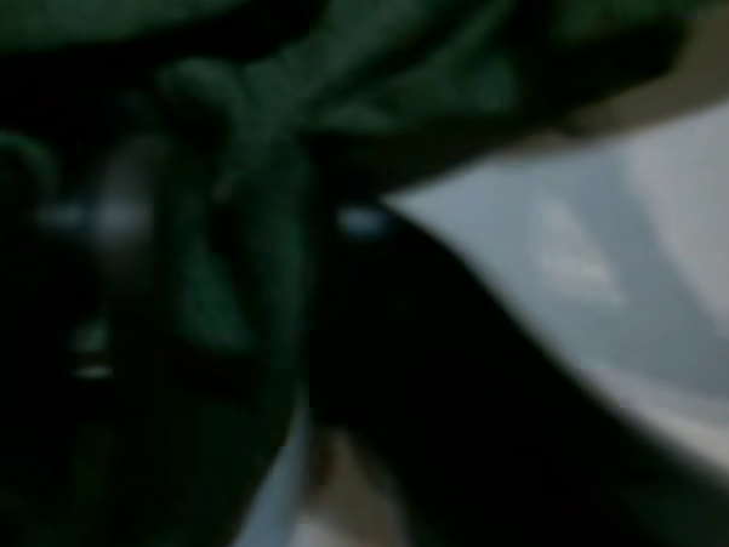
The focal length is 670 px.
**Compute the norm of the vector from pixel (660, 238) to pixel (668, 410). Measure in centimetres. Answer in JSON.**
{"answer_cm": 2.5}

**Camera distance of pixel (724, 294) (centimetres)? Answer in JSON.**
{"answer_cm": 10.7}

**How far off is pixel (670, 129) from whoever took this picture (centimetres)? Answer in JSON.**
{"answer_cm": 10.5}

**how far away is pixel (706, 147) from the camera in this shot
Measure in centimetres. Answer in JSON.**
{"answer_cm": 10.6}

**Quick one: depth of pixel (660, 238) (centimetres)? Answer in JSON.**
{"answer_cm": 10.8}

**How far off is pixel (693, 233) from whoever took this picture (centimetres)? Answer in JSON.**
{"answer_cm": 10.7}

